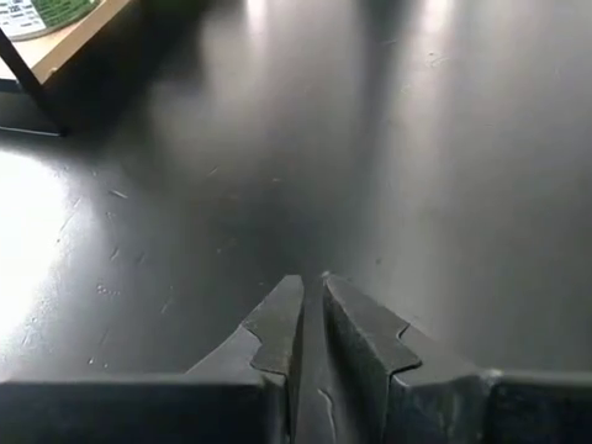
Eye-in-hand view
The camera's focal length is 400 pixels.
**How far to the left or right of where the gripper is pointing is the green-labelled tuna tin at pixel 28,19? Give it in cm. Answer in a sentence.**
Relative to the jaws, the side-to-side position of the green-labelled tuna tin at pixel 28,19 is 17.3 cm left.

**What is the up/down distance the TCP must travel in the tool frame to align with the green-labelled tuna tin at pixel 28,19? Give it in cm. Answer in a sentence.**
In the end effector frame, the vertical misalignment between the approach axis and the green-labelled tuna tin at pixel 28,19 is 9.4 cm up.

